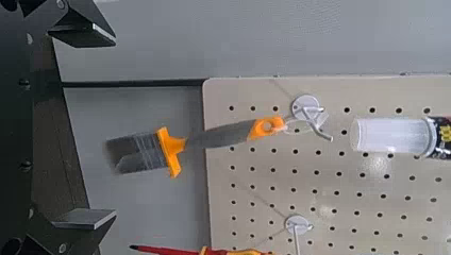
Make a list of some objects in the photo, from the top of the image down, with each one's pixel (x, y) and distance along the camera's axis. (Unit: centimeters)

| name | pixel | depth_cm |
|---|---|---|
| white pegboard hook | [305, 107] | 28.7 |
| clear plastic tube | [377, 134] | 19.1 |
| beige pegboard | [355, 202] | 31.2 |
| white pegboard hook | [297, 224] | 33.5 |

